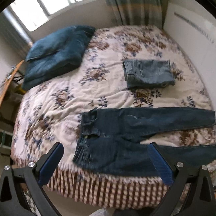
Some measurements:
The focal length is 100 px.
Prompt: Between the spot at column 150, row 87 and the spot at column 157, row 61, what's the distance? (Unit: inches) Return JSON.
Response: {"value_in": 6.9}

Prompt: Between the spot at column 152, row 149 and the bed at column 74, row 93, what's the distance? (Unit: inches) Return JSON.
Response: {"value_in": 23.7}

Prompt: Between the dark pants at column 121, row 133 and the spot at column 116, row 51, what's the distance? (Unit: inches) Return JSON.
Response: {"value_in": 25.9}

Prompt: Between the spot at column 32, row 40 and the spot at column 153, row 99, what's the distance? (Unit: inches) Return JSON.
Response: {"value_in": 89.0}

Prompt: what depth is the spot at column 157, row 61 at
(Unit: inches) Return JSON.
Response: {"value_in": 20.3}

